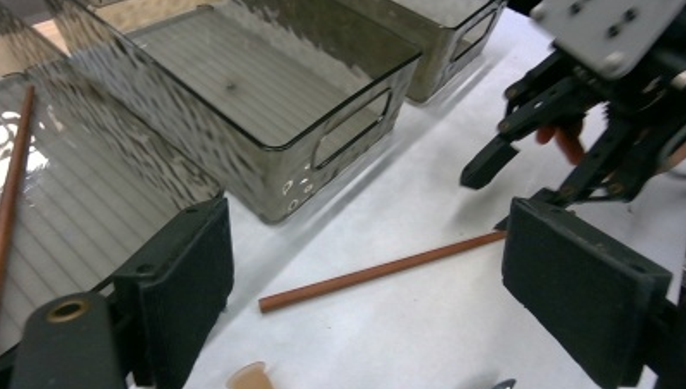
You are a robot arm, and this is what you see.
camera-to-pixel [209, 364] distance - 196 millimeters
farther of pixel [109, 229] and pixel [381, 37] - pixel [381, 37]
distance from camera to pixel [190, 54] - 346 millimeters
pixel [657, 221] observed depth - 312 millimeters
